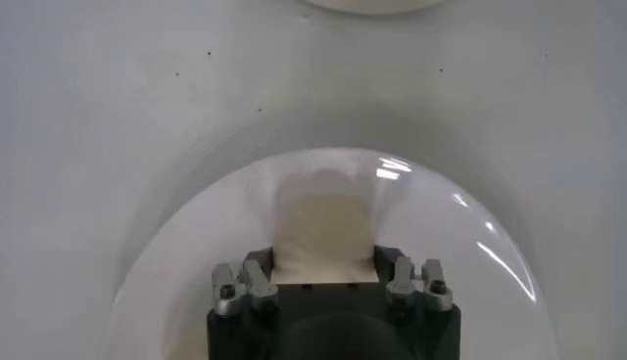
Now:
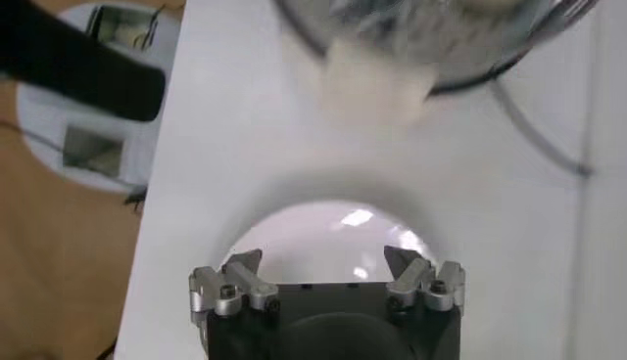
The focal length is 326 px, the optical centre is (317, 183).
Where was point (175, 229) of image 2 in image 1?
[49, 226]
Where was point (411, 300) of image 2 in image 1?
on the gripper
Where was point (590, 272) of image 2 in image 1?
out of view
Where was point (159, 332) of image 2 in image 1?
out of view
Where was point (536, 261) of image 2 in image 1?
out of view
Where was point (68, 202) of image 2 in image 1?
out of view
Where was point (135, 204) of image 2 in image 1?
hidden
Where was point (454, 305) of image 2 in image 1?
on the gripper
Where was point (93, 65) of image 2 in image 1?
out of view
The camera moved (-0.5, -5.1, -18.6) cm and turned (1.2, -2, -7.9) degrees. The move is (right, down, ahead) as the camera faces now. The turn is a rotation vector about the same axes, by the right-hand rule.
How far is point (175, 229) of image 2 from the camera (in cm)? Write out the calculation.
Match in image 1: (49, 226)
Lens distortion: small
With the camera's turn undone = (49, 226) rotated by (-1.2, 2, 7.9) degrees = (63, 196)
Parallax in x = 63 - 175 = -112 px
Pixels from centre = 63 - 317 = -254 px
Depth = (focal length × move right - pixels from centre × move ahead) / parallax = (326 × (-0.5) - (-254) × (-18.6)) / (-112) = (-163 - 4724.4) / (-112) = -4887.4 / (-112) = 43.6 cm
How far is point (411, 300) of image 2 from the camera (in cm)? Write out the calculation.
Match in image 1: it moves with the camera, so can't triangulate
Depth by eye ≈ 15.1 cm
